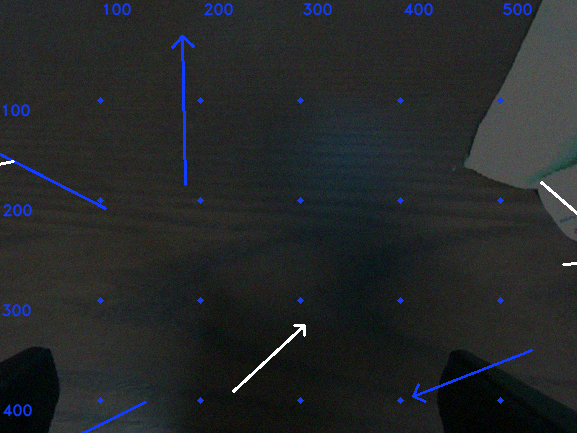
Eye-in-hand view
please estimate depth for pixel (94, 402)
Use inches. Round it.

7 inches

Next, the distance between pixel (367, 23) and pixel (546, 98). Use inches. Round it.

4 inches

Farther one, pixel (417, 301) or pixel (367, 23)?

pixel (367, 23)

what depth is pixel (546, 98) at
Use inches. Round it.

10 inches

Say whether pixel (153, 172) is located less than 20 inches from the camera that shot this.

yep

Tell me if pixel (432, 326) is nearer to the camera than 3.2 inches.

nope

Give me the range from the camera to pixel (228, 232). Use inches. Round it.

8 inches

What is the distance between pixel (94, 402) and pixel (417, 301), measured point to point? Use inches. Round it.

6 inches

